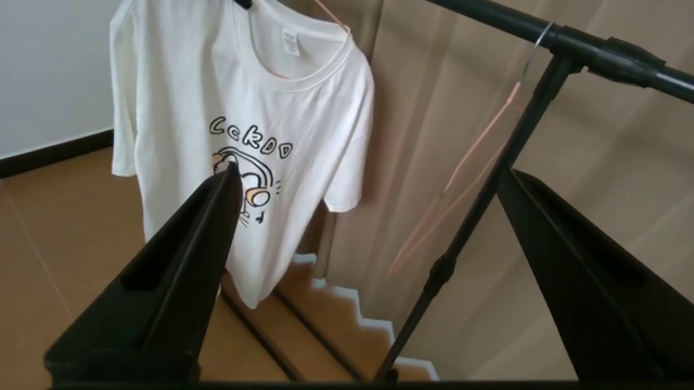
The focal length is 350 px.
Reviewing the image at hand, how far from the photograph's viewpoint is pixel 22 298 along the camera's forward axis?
1199 millimetres

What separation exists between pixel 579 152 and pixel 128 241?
159.5 cm

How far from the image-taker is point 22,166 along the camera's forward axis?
1.61m

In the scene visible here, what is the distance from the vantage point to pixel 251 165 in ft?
2.17

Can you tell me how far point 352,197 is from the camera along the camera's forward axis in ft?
2.67

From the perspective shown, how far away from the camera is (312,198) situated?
781 mm

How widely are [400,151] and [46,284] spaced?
1.35 meters

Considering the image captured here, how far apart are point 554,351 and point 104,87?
2.10 meters

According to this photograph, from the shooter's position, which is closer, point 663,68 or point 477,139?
point 663,68

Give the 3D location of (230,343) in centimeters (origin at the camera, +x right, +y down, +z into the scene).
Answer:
(-41.1, 52.7, 123.4)

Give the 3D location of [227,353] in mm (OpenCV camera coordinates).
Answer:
(-414, 550, 1207)

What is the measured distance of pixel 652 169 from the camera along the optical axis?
572mm

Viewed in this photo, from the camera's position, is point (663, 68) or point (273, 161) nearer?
point (663, 68)

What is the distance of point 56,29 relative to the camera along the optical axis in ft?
4.74

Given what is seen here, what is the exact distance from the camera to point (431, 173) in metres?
0.91

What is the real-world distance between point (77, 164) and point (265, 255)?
59.80 inches

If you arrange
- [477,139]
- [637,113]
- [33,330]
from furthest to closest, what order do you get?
[33,330] → [477,139] → [637,113]

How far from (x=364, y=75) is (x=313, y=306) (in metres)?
1.03

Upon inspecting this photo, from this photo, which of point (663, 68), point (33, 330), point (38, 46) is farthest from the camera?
point (38, 46)

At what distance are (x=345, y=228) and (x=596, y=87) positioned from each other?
825mm

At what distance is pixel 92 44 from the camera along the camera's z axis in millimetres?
1562

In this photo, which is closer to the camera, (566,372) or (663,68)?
(663,68)

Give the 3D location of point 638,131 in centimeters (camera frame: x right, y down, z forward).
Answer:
(47.7, -10.5, 56.8)
